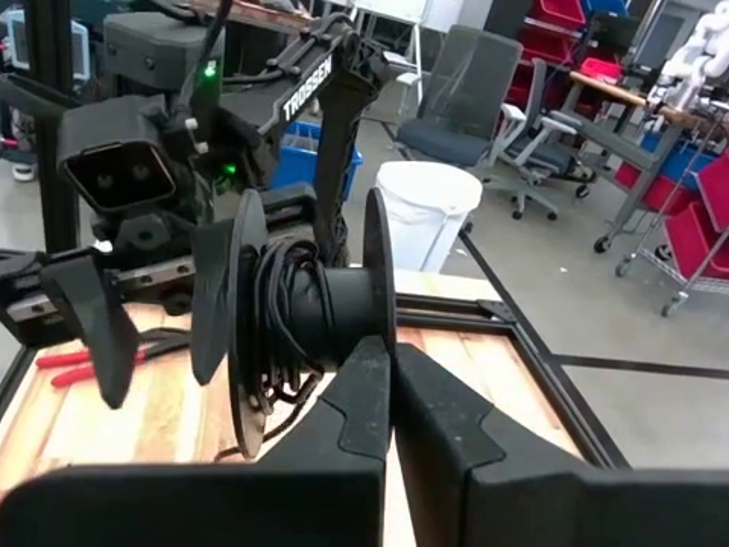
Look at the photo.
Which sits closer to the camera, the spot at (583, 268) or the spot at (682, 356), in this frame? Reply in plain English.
Closer: the spot at (682, 356)
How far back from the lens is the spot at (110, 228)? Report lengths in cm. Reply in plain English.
25 centimetres.
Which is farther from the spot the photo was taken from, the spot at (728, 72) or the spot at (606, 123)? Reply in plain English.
That's the spot at (606, 123).
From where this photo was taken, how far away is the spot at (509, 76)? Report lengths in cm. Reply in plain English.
284 centimetres or so.
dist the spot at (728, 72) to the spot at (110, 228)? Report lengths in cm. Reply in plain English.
Estimated: 374 centimetres.
